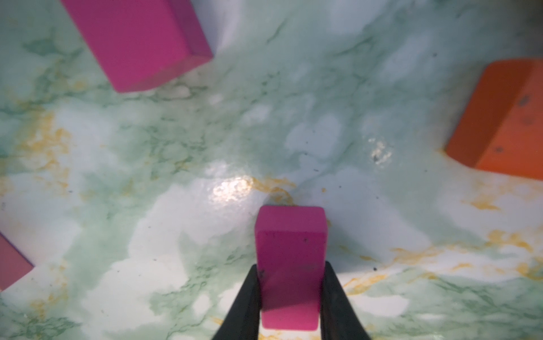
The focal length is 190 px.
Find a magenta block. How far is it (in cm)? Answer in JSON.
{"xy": [291, 229], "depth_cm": 7.4}
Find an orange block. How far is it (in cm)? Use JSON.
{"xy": [496, 140], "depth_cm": 5.7}
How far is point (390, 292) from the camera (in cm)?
10.3
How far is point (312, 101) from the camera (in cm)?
7.0
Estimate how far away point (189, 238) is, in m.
0.10
